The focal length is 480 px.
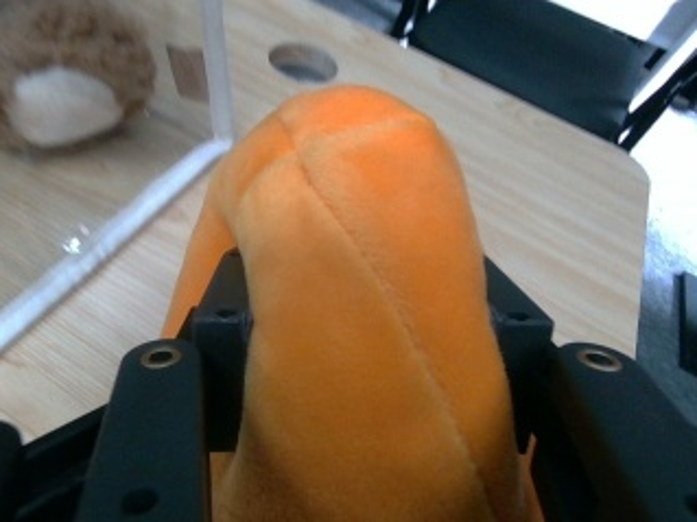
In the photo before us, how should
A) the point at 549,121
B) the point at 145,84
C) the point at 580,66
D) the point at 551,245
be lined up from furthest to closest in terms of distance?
1. the point at 580,66
2. the point at 549,121
3. the point at 551,245
4. the point at 145,84

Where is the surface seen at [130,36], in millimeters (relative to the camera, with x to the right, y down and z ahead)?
(-96, -99, 199)

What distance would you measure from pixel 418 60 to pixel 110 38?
0.243m

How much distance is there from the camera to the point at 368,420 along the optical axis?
0.069 metres

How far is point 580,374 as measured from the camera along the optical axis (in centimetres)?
7.2

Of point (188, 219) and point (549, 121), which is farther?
point (549, 121)

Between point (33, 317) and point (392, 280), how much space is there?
169 millimetres

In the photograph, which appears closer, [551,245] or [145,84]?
[145,84]

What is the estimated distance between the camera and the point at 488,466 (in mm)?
71

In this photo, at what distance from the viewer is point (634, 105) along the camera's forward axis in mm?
795

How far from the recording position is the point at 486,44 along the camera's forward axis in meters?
0.793

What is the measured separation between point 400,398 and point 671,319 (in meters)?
1.282

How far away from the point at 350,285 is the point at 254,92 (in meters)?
0.257

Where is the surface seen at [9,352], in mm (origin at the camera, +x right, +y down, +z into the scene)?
(-128, 35, 167)

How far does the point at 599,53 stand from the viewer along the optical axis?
2.807 ft

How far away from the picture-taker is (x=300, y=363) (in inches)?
2.83

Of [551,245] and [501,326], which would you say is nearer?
[501,326]

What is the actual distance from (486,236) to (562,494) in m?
0.214

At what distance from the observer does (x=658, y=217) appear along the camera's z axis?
1348 millimetres

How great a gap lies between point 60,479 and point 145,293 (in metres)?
0.144

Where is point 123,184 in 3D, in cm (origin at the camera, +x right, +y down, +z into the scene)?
(-11.3, -3.8, 22.8)

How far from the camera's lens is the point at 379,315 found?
0.236 ft

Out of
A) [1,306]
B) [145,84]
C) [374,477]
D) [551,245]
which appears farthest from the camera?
[551,245]
